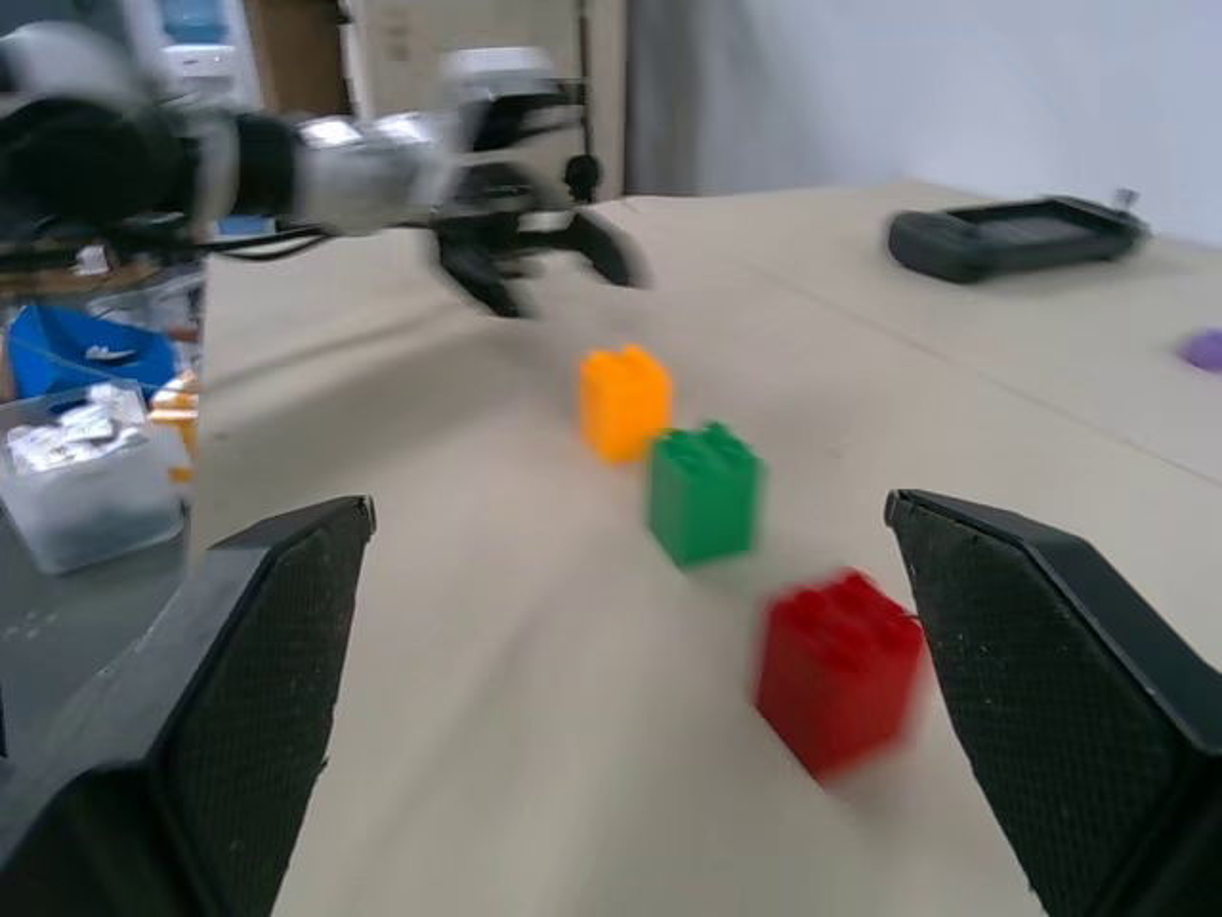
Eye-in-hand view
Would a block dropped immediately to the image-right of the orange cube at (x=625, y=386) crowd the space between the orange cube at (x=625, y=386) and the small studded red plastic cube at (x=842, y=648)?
Yes.

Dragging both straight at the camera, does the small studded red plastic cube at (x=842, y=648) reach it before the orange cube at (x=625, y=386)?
Yes.

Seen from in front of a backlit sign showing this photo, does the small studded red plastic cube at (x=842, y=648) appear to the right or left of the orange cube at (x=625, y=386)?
Right.

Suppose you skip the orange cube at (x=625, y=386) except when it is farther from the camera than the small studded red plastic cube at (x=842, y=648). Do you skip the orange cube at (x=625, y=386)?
No.

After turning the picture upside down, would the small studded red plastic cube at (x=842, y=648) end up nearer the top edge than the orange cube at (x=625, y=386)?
Yes.

